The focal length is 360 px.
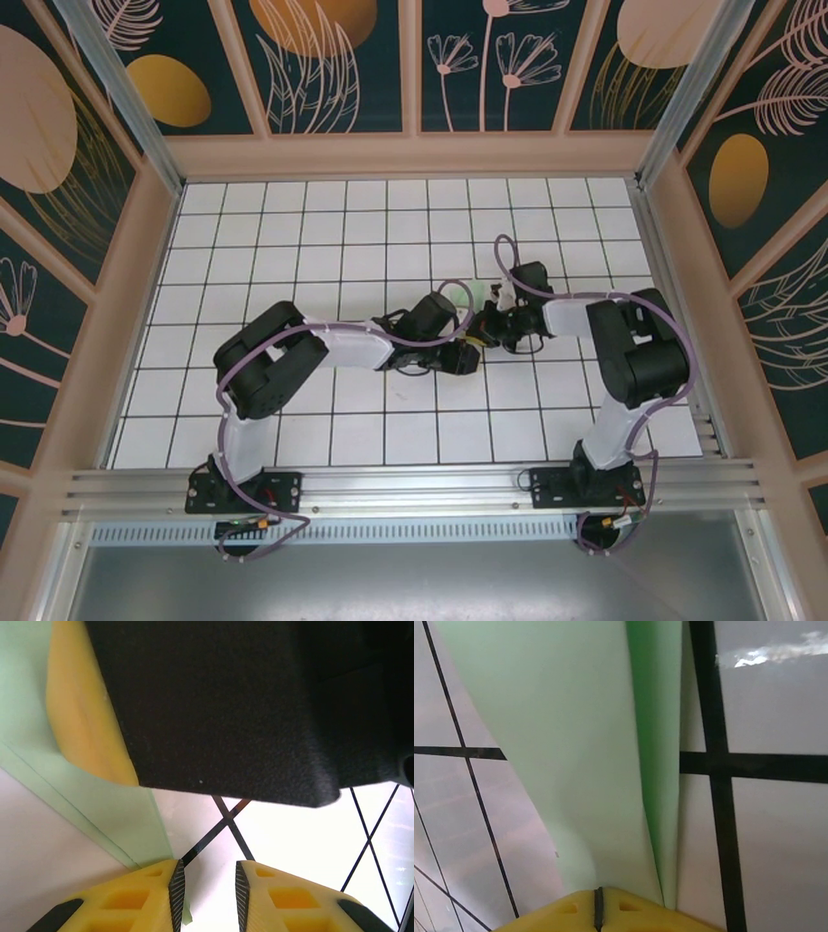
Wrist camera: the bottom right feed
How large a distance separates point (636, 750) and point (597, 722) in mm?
11

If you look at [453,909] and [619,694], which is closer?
[619,694]

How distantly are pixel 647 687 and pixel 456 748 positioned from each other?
3.81 inches

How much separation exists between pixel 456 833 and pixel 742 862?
0.148m

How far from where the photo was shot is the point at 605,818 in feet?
0.272

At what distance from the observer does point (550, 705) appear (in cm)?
8.1

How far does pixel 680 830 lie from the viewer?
2.74 inches

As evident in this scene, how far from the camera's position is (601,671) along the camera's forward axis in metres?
0.068

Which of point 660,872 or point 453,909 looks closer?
point 660,872

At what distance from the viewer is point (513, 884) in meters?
0.138

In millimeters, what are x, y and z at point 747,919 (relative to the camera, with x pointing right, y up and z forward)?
(23, -26, 66)

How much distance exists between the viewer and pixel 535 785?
98mm

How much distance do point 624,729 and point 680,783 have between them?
1.5 centimetres

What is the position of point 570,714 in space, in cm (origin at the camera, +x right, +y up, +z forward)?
(-1.1, 1.4, 7.8)

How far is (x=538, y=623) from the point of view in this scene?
7.3cm

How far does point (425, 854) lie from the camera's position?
9.22 inches

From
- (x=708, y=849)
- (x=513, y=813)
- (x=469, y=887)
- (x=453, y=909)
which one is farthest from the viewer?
(x=453, y=909)

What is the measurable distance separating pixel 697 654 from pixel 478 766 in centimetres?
9.3

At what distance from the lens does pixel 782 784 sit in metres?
0.053

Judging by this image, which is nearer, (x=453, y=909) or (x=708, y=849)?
(x=708, y=849)

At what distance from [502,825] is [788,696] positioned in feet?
0.344

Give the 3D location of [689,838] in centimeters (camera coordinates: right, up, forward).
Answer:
(1.3, -1.2, 6.8)

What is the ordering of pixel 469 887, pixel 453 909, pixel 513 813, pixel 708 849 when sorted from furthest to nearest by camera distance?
pixel 453 909, pixel 469 887, pixel 513 813, pixel 708 849
